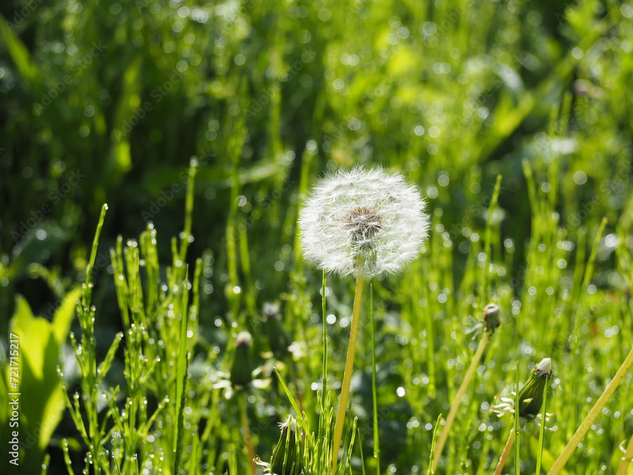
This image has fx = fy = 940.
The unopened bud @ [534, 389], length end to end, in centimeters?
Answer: 2.2 cm
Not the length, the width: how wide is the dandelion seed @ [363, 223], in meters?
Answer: 0.044 m
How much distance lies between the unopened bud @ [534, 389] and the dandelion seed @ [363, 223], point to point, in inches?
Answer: 3.3 in
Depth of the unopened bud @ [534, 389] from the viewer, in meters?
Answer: 0.323 m
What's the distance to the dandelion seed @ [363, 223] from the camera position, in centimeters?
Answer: 31.5 cm
